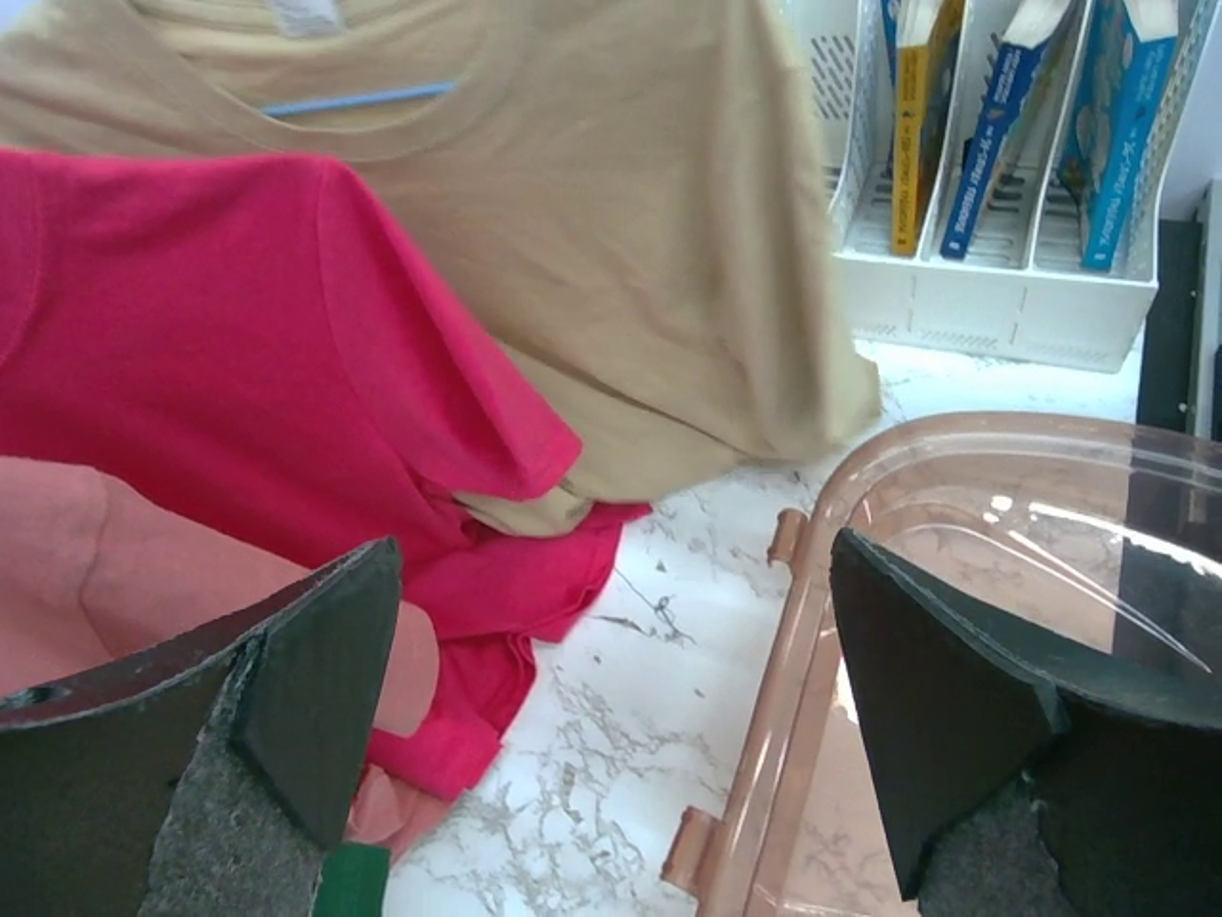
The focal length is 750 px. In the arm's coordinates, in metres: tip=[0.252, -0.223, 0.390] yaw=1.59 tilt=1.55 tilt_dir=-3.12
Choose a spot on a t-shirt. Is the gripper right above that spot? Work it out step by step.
T-shirt: at (608, 186)
Spot straight below the gripper: (762, 844)
Error right in the picture ≈ -0.031 m
Error up in the picture ≈ 0.302 m
Picture right, in the arm's axes = (cos(yaw), sin(yaw)) = (cos(1.59), sin(1.59)) = (-0.019, 1.000)
Picture up, in the arm's axes = (-sin(yaw), cos(yaw)) = (-1.000, -0.019)
Move = error right · picture right + error up · picture up = -0.031 · (-0.019, 1.000) + 0.302 · (-1.000, -0.019) = (-0.301, -0.037) m
Goal = tip + move = (0.252, -0.223) + (-0.301, -0.037) = (-0.049, -0.260) m
Length of the move = √((-0.301)² + (-0.037)²) = 0.303 m
Lined up (within 0.02 m)? 0.303 ≥ 0.02, so no
